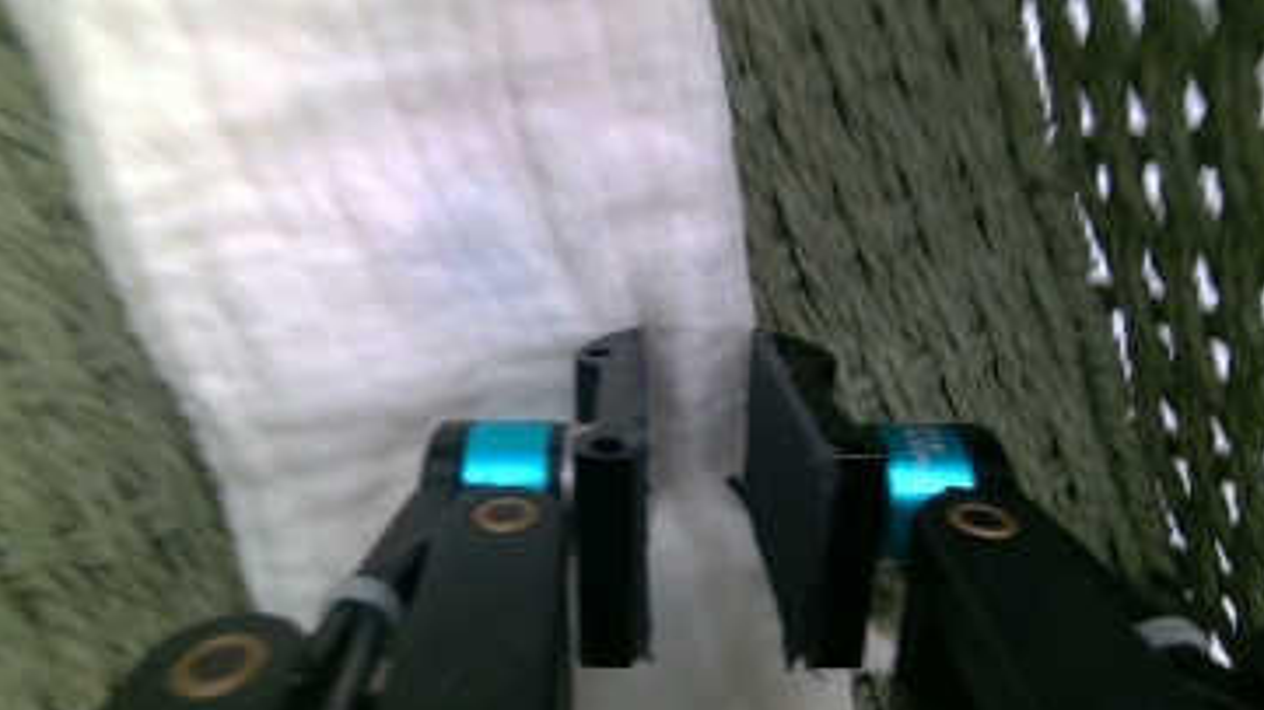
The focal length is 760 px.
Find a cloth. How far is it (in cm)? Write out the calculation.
Pixel: (407, 204)
Edges: (183, 406), (749, 291)
Apparent span = √((749 − 183)² + (406 − 291)²) = 578 px
Physical span ≈ 8.6 cm
Depth = focal length × physical span ÷ apparent span = 760 × 8.6 ÷ 578 = 11.3 cm
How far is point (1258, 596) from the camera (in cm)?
12.0
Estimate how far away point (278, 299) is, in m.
0.108
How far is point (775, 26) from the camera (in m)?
0.113
